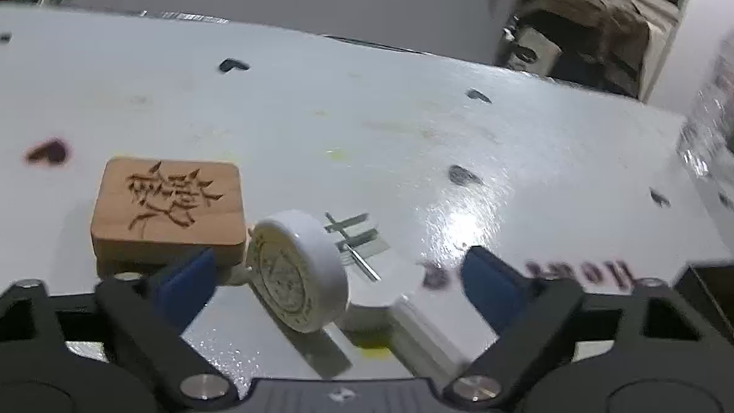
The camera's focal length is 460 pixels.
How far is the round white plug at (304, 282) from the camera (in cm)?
18.8
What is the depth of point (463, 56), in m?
1.194
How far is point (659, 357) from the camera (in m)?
0.058
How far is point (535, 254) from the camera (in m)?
0.276
